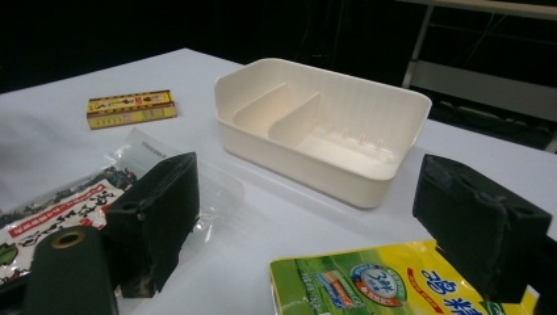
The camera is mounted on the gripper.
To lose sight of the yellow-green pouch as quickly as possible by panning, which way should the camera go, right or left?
left
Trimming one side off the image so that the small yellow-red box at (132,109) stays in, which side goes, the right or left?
right
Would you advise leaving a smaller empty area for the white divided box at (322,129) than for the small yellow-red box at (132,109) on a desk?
no
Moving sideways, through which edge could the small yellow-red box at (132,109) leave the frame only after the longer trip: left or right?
right
